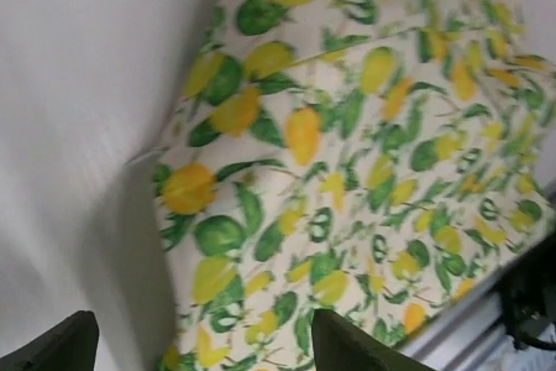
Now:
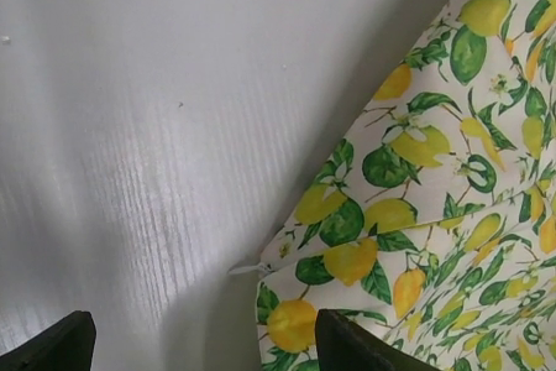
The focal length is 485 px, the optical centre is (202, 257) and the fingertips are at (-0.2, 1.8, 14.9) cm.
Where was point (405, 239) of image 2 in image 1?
[287, 78]
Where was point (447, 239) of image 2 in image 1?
[334, 74]
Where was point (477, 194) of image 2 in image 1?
[358, 26]
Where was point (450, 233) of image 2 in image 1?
[335, 66]
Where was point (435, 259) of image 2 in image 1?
[326, 96]
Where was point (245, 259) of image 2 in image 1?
[144, 149]
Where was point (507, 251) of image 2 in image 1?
[422, 103]
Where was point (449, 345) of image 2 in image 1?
[395, 225]
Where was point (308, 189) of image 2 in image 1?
[191, 66]
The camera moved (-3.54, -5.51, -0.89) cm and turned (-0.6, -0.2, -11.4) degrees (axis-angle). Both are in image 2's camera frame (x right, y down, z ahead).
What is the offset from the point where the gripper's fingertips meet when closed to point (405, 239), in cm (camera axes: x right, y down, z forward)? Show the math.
In image 1: (287, 78)
Lens distortion: small
Without the rotation = (287, 78) rotated by (0.6, 0.2, 11.4) degrees = (323, 93)
Shift in y = 93 - 239 = -146 px
Pixels from centre = 93 - 257 = -164 px
Depth = (focal length × move down - pixels from centre × move ahead) / shift = (485 × (-5.51) - (-164) × (-0.89)) / (-146) = (-2672.35 - 145.96) / (-146) = -2818.31 / (-146) = 19.3 cm
Right of the camera = (x - centre x) × depth / focal length = (405 - 202) × 19.3 / 485 = 8.1 cm
Down from the camera = (y - centre y) × depth / focal length = (239 - 257) × 19.3 / 485 = -0.7 cm
Offset = (right, down, depth) - fingertips = (8.1, -0.7, 19.3) - (-0.2, 1.8, 14.9) = (8.3, -2.5, 4.4) cm
Would closing now pinch that exact spot? no
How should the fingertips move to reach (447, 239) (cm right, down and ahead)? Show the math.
In image 1: (334, 74)
Lens distortion: small
Without the rotation = (334, 74) rotated by (0.6, 0.2, 11.4) degrees = (371, 98)
Shift in y = 98 - 239 = -141 px
Pixels from centre = 98 - 257 = -159 px
Depth = (focal length × move down - pixels from centre × move ahead) / shift = (485 × (-5.51) - (-159) × (-0.89)) / (-141) = (-2672.35 - 141.51) / (-141) = -2813.86 / (-141) = 20.0 cm
Right of the camera ≈ 10.3 cm
Down from the camera ≈ -0.7 cm
Offset = (right, down, depth) - fingertips = (10.3, -0.7, 20.0) - (-0.2, 1.8, 14.9) = (10.5, -2.5, 5.1) cm
Would closing now pinch that exact spot? no
